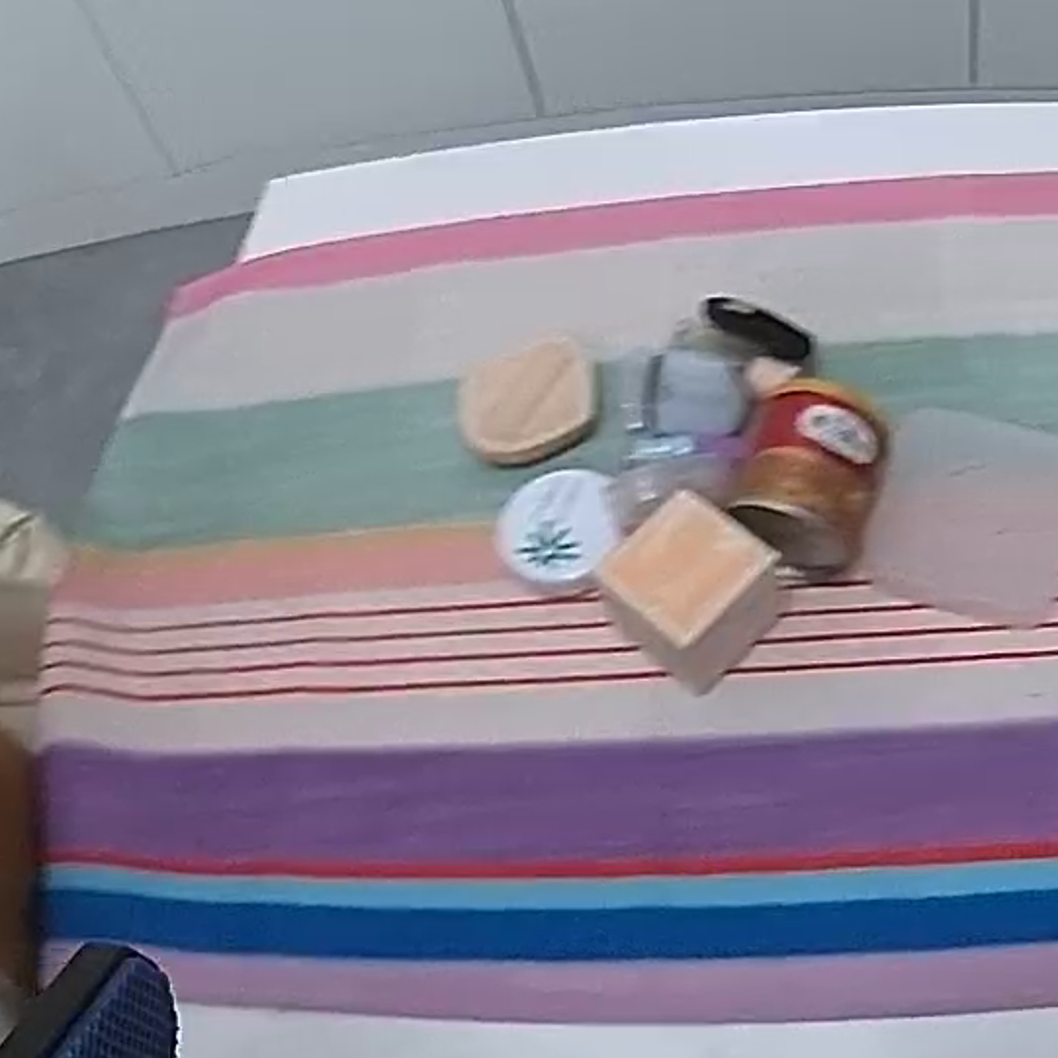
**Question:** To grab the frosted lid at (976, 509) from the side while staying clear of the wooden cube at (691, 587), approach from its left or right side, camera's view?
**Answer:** right

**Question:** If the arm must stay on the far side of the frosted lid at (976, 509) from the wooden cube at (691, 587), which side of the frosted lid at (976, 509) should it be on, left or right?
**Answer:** right

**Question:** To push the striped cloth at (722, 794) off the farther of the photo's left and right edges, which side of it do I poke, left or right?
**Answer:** right

